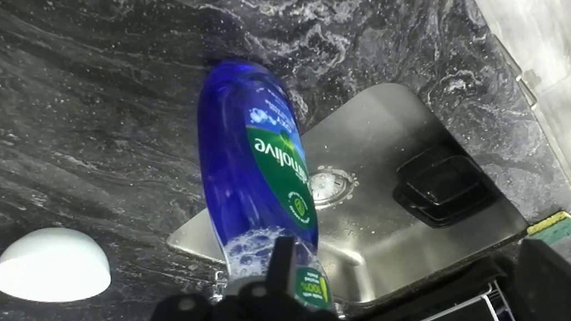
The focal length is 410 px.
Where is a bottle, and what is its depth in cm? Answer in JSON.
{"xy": [250, 161], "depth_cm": 27.4}
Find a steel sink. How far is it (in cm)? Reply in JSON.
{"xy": [378, 237], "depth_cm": 94.5}
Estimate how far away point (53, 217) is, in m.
0.461
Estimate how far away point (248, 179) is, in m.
0.267
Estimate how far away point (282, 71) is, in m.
0.366
